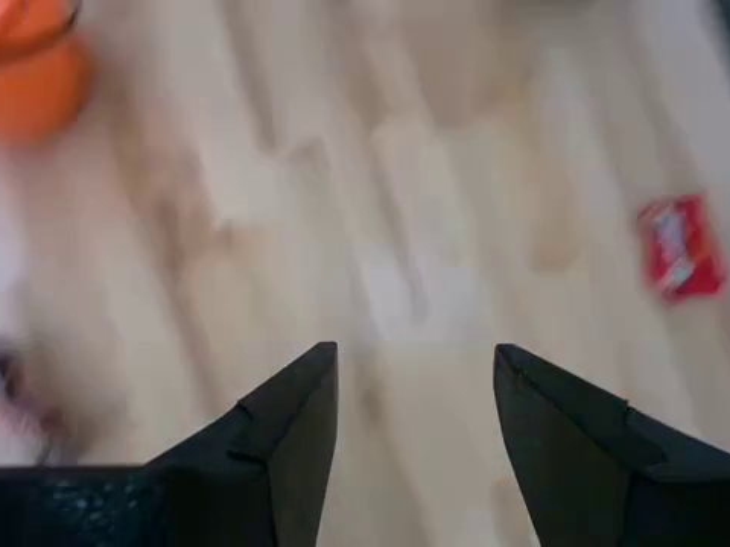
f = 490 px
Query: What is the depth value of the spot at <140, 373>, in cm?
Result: Looks like 34.4 cm.
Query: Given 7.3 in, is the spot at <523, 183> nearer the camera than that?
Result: No.
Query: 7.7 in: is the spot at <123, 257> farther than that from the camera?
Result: Yes.
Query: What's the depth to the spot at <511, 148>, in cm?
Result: That's 38.8 cm.
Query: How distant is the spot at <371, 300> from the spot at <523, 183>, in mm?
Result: That's roughly 152 mm.
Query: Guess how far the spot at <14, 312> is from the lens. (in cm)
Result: Close to 34.1 cm.
